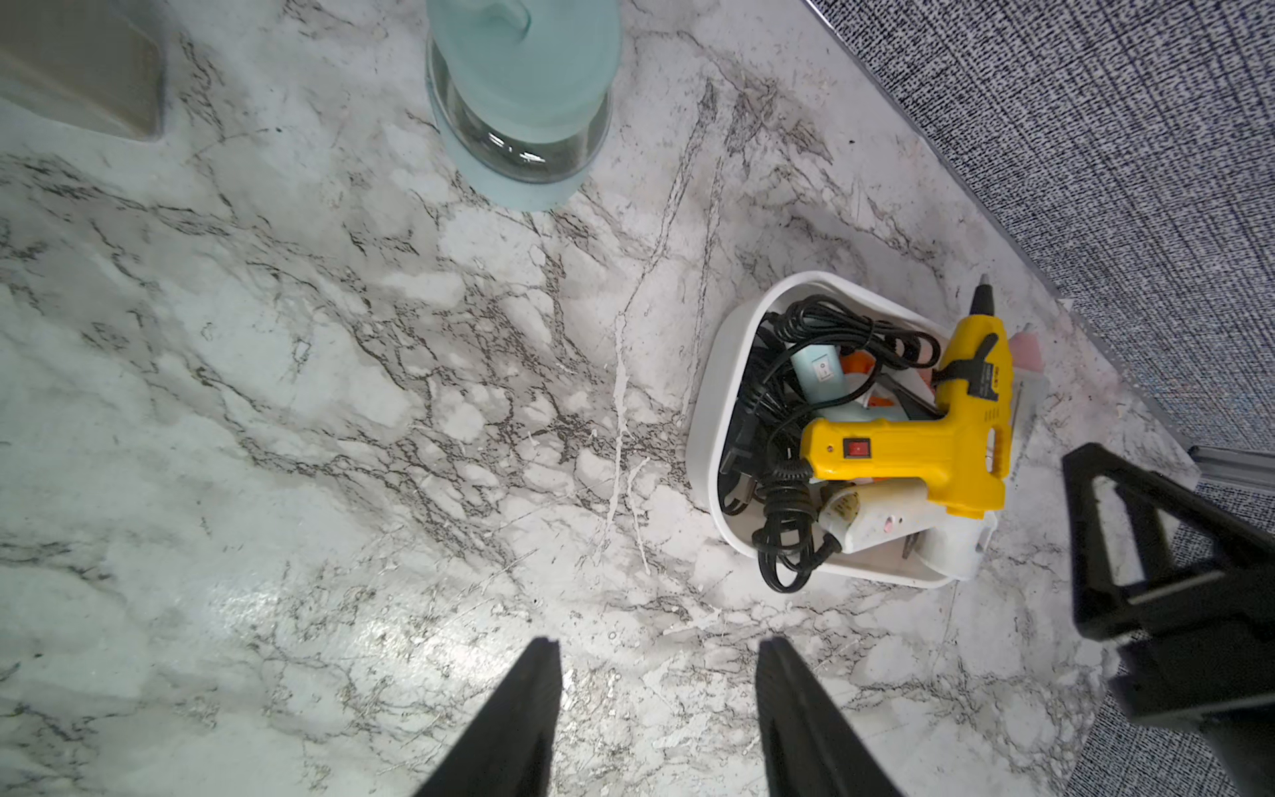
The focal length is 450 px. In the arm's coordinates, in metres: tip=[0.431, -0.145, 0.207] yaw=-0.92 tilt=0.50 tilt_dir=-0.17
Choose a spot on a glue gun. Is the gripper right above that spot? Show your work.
Glue gun: at (917, 449)
Spot straight below the gripper: (533, 451)
Gap right in the image ≈ 0.176 m
Gap up in the image ≈ 0.010 m
Image right, in the arm's axes = (cos(yaw), sin(yaw)) = (cos(-0.92), sin(-0.92)) = (0.606, -0.796)
Image up, in the arm's axes = (-sin(yaw), cos(yaw)) = (0.796, 0.606)
Move = gap right × image right + gap up × image up = 0.176 × (0.606, -0.796) + 0.010 × (0.796, 0.606) = (0.115, -0.134) m
Target = tip + move = (0.431, -0.145) + (0.115, -0.134) = (0.546, -0.279) m
Length of the move = √(0.115² + (-0.134)²) = 0.177 m
Lined up (within 0.02 m)? 0.177 ≥ 0.02, so no
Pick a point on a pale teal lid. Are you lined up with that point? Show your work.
Pale teal lid: at (525, 90)
Spot straight below the gripper: (533, 451)
Gap right in the image ≈ -0.010 m
Gap up in the image ≈ 0.144 m
Image right, in the arm's axes = (cos(yaw), sin(yaw)) = (cos(-0.92), sin(-0.92)) = (0.606, -0.796)
Image up, in the arm's axes = (-sin(yaw), cos(yaw)) = (0.796, 0.606)
Move = gap right × image right + gap up × image up = -0.010 × (0.606, -0.796) + 0.144 × (0.796, 0.606) = (0.109, 0.095) m
Target = tip + move = (0.431, -0.145) + (0.109, 0.095) = (0.540, -0.050) m
Length of the move = √(0.109² + 0.095²) = 0.145 m
Lined up (within 0.02 m)? 0.145 ≥ 0.02, so no
